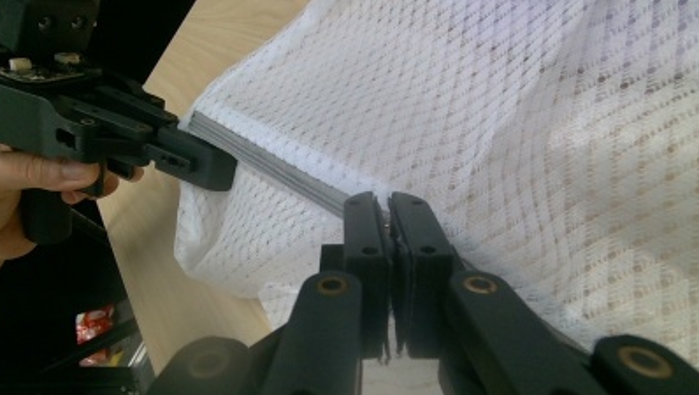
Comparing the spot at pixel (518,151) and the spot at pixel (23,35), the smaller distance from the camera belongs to the spot at pixel (518,151).
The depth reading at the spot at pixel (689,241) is 3.9 inches.
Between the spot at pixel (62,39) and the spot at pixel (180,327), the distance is 6.6 inches.
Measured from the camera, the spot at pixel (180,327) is 9.3 inches away.
